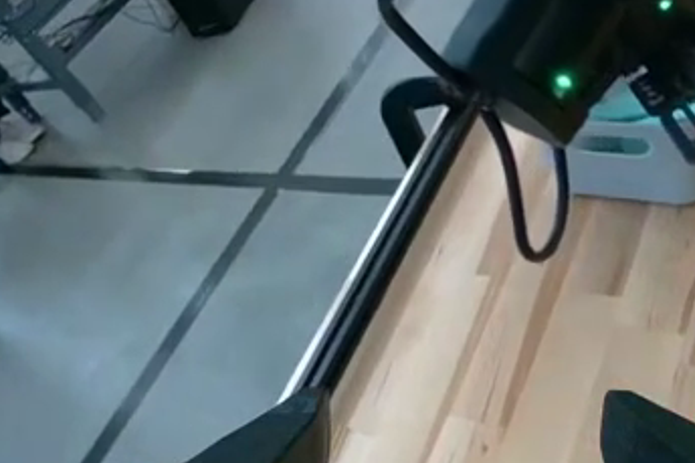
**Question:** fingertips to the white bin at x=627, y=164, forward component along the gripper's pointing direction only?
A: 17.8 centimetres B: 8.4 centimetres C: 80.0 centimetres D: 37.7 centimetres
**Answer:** D

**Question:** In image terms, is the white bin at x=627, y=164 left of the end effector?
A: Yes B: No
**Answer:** B

